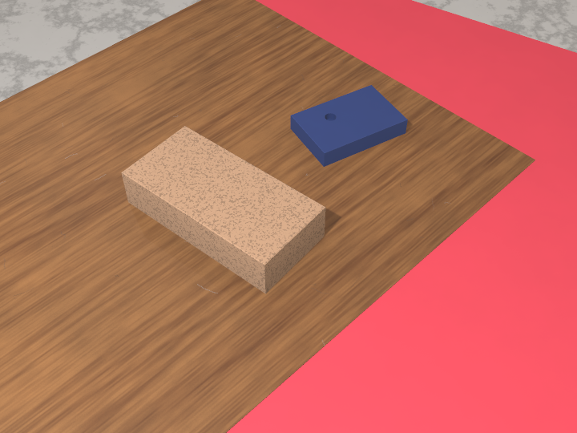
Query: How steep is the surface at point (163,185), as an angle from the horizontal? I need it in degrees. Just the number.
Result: 0
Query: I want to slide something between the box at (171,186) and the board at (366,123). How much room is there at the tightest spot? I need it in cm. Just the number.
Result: 7
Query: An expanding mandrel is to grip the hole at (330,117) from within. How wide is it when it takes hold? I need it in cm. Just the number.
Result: 1
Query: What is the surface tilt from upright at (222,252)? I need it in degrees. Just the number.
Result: 0
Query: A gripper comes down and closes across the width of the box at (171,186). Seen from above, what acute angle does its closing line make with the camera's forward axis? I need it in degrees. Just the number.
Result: 39
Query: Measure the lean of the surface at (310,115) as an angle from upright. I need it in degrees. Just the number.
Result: 90
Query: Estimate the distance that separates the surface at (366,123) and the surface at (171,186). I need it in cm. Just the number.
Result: 21
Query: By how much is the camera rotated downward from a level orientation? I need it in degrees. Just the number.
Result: 48
